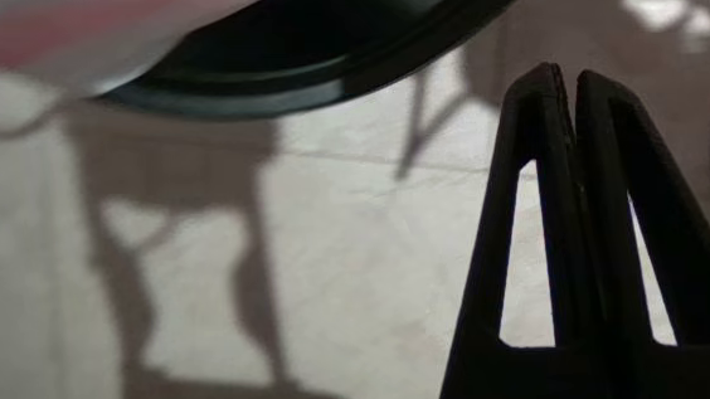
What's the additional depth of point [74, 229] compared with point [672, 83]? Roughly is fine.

Around 14 cm deeper.

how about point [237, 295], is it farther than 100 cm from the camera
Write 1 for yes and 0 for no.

0

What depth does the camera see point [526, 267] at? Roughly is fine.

About 57 cm.

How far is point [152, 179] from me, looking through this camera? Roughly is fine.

The camera is 59 cm from point [152, 179].

